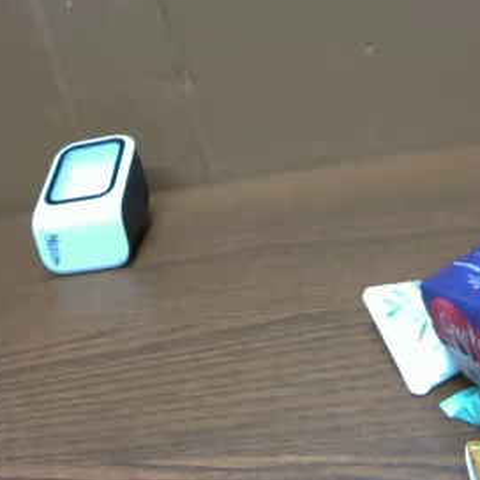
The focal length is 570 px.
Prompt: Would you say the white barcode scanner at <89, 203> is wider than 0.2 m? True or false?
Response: False

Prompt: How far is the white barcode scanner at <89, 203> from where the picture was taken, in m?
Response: 0.522

